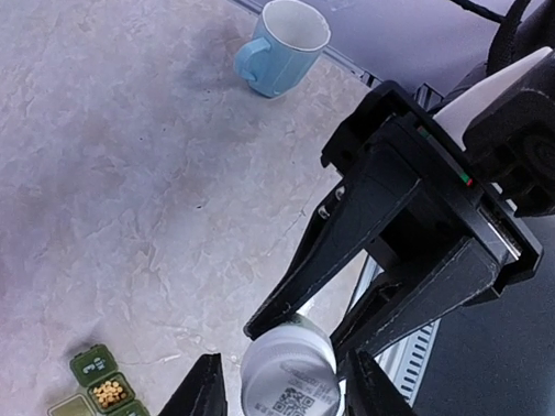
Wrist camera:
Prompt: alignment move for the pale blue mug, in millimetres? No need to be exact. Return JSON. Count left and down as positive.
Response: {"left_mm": -18, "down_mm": -59}

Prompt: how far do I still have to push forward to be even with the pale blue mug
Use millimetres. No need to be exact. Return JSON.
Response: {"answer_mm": 413}

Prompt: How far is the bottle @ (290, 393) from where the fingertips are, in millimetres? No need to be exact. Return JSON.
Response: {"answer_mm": 9}

